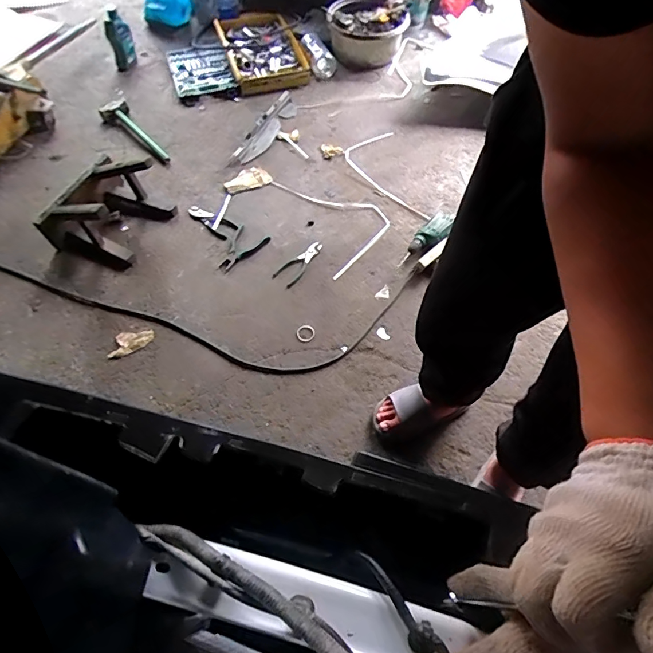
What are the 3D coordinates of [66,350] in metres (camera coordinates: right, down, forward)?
(-0.777, 0.073, 1.289)

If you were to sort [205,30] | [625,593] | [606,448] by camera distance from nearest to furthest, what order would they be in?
[625,593] → [606,448] → [205,30]

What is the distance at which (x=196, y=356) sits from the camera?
1.249 m

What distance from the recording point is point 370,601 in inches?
12.98

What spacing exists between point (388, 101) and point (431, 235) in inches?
30.66

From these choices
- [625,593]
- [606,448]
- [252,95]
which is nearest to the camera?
[625,593]

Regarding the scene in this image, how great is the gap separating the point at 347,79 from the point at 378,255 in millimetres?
925

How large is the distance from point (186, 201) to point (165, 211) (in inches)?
3.23

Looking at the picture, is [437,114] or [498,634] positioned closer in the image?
[498,634]

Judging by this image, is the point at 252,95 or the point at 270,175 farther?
the point at 252,95

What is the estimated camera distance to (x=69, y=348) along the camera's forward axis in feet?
4.238

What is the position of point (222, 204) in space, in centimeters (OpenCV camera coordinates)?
(-36.8, -43.3, 152.8)

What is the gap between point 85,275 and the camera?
1.425 m

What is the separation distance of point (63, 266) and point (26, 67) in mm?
1230

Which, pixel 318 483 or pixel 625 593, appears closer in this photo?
pixel 625 593

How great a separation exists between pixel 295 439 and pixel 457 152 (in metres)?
1.232

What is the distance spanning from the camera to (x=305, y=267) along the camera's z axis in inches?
53.76

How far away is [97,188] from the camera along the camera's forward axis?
150.9cm

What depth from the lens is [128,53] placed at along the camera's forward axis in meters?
2.024

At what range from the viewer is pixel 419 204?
4.933 ft

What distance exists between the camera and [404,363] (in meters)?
1.200

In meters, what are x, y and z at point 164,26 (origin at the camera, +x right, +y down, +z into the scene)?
(-0.770, -1.423, 2.046)

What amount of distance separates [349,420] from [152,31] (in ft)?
7.095
